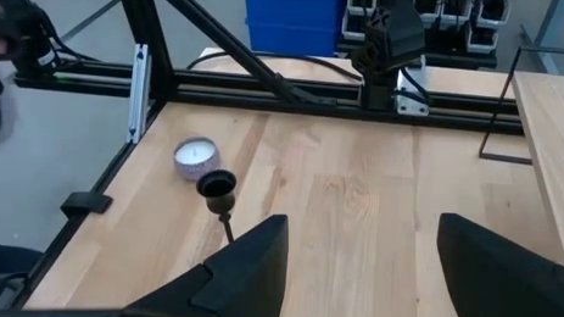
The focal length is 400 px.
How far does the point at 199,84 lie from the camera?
72.5cm

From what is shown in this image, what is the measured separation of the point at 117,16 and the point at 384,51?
294.3 centimetres

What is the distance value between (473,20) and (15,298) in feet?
7.268

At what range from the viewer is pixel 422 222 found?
1.613ft

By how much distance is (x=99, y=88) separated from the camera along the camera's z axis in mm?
740

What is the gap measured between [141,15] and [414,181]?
0.467 m

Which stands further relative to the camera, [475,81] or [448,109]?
[475,81]

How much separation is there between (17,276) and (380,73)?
1.719ft

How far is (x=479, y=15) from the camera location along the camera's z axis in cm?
197.7

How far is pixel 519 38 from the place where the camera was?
2368 mm

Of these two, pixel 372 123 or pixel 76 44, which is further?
pixel 76 44

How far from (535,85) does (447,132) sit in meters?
0.178

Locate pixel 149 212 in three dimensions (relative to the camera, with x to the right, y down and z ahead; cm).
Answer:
(-17.2, 7.1, 53.7)

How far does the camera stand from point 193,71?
2.420ft

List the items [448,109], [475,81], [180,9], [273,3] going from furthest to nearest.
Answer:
[273,3] → [475,81] → [448,109] → [180,9]

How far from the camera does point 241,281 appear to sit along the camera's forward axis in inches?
2.70

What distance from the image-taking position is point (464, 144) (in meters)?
0.589

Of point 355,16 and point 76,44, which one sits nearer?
point 355,16

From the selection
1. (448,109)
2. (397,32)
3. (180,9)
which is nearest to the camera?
(397,32)

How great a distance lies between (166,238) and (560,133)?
46.8cm

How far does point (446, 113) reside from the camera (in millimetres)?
620

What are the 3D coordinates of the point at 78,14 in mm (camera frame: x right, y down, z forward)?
(-1467, -1050, 3025)

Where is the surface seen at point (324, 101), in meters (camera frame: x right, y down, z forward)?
(0.072, -0.093, 0.648)
